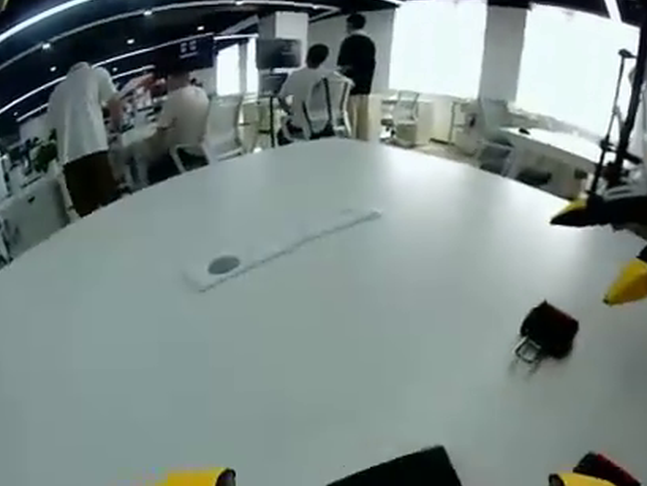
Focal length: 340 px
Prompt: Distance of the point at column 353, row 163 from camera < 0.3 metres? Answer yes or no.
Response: No

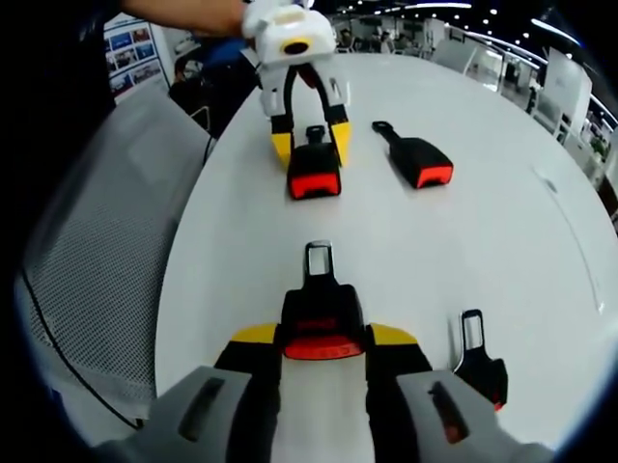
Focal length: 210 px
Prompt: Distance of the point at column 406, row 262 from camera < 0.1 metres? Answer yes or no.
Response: No

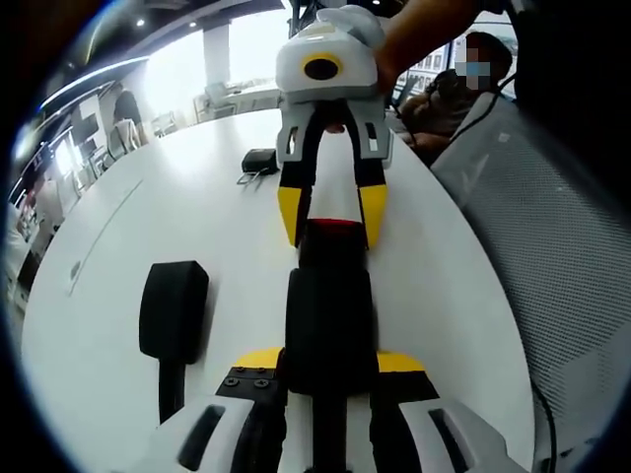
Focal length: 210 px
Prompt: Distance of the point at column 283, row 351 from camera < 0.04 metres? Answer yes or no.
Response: No

